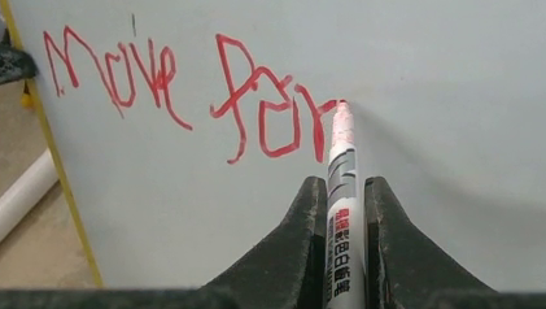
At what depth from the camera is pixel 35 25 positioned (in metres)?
0.317

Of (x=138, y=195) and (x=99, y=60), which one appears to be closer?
(x=99, y=60)

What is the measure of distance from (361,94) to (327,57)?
0.063 feet

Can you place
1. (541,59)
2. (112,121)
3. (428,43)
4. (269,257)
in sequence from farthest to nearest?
(112,121), (428,43), (541,59), (269,257)

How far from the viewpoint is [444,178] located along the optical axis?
0.206 metres

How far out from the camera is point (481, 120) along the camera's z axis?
0.612 feet

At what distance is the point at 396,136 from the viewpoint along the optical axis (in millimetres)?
212

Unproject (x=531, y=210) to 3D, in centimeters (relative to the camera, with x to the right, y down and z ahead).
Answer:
(9.2, 2.0, 19.1)

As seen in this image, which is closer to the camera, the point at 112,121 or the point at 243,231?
the point at 243,231

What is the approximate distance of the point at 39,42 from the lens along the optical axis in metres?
0.323

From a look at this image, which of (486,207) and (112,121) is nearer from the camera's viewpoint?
(486,207)

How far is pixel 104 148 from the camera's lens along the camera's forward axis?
0.335 meters

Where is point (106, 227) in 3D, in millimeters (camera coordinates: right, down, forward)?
(-103, 46, 375)

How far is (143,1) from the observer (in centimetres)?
26.1

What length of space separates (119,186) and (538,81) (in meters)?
0.249

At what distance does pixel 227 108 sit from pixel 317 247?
6.54 inches

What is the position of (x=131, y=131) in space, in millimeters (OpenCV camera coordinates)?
(-74, -12, 312)

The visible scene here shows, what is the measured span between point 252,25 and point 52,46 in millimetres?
140

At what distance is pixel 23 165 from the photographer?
580 millimetres

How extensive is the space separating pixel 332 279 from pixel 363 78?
0.380ft

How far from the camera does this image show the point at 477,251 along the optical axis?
0.212m

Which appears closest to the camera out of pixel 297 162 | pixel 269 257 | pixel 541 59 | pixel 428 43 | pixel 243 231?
pixel 269 257

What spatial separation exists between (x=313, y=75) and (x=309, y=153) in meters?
0.037
